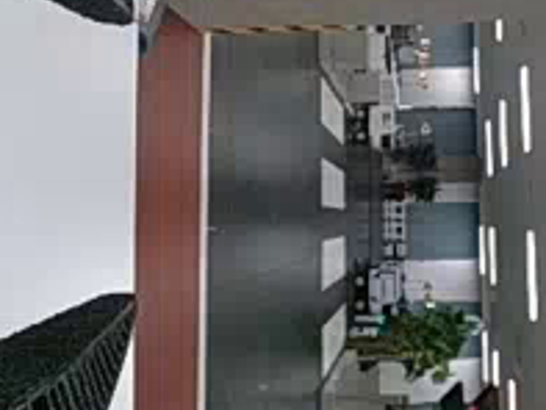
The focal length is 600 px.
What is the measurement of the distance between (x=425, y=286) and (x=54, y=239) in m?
9.077

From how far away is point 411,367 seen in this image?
840.3 centimetres

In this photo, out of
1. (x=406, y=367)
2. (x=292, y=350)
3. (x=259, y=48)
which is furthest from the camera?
(x=406, y=367)

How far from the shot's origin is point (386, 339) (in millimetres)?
8600

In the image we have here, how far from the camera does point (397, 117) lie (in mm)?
9154

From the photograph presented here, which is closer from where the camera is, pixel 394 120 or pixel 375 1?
pixel 375 1

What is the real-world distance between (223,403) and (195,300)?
75.2 centimetres

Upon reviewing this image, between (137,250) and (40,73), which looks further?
(137,250)

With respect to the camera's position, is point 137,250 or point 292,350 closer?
point 137,250

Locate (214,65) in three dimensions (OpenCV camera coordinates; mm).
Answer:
(-321, -795, 3440)

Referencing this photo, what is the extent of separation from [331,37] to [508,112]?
2908 mm

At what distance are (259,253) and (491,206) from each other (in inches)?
200.99

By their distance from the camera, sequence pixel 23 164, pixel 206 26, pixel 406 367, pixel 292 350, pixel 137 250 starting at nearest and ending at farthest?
pixel 23 164 → pixel 137 250 → pixel 206 26 → pixel 292 350 → pixel 406 367

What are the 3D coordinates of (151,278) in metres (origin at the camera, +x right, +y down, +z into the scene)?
(-0.488, 0.296, 2.613)

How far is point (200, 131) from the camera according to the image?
124.98 inches

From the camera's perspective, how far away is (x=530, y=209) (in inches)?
309.47

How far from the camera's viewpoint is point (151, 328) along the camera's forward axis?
261.8 centimetres

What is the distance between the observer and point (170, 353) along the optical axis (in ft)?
9.204

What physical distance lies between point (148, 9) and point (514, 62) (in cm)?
707.2

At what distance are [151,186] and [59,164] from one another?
6.986 feet

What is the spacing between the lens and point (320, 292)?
6548mm

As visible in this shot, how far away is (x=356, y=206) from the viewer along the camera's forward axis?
9.093 meters

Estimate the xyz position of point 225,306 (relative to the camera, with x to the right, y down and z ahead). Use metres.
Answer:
(-0.253, 0.570, 3.570)
